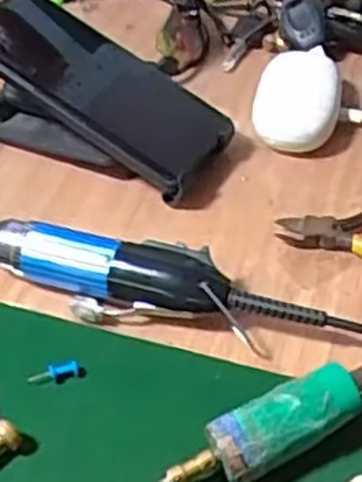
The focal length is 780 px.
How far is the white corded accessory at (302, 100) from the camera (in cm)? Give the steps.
Edge pixels: (296, 50), (296, 154)
Actual size ≈ 7.1 cm
Size in the image = 154 - 50 = 104 px
Distance from the camera = focal length · actual size / size in the image = 780 · 7.1 / 104 = 53.2 cm
